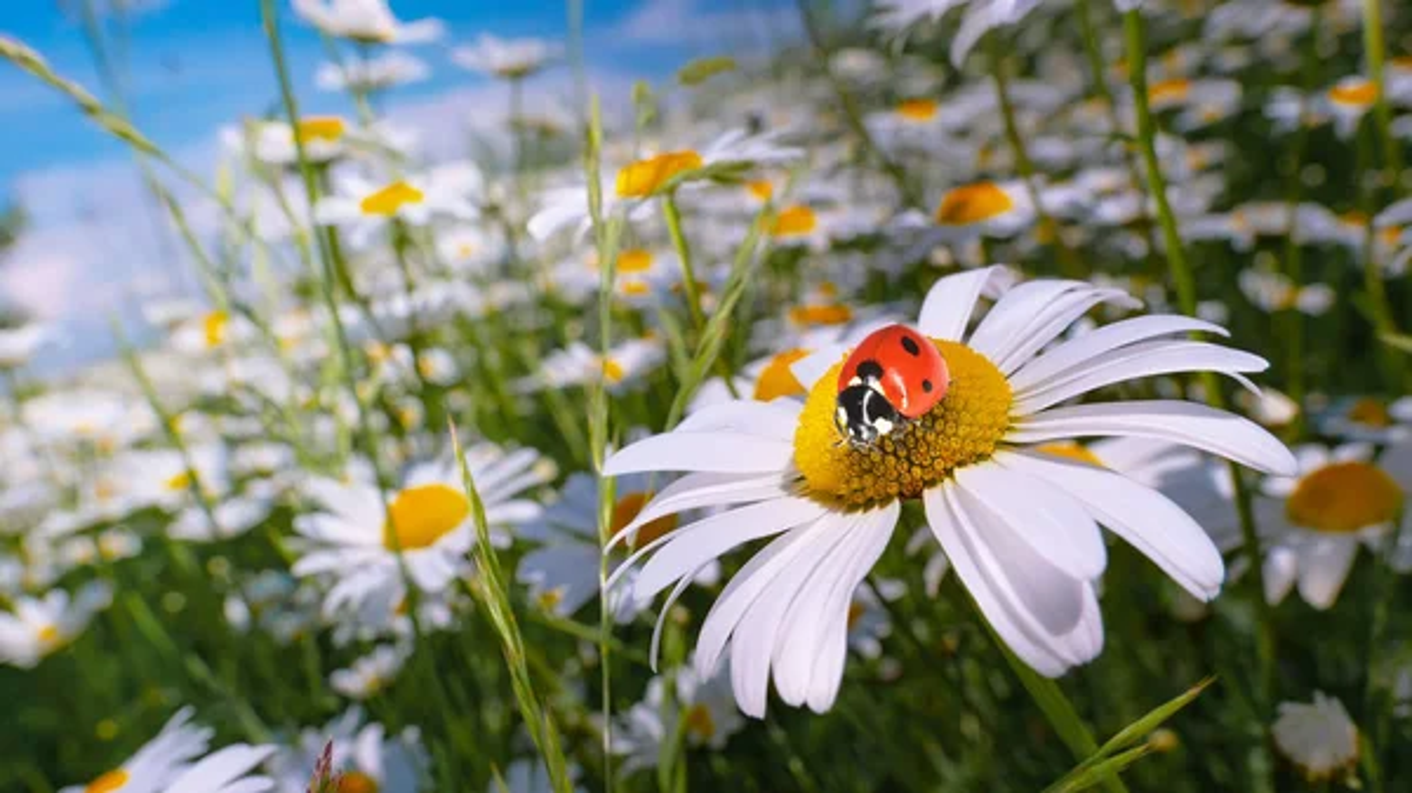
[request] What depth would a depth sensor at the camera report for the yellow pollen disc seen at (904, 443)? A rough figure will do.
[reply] approximately 4 inches
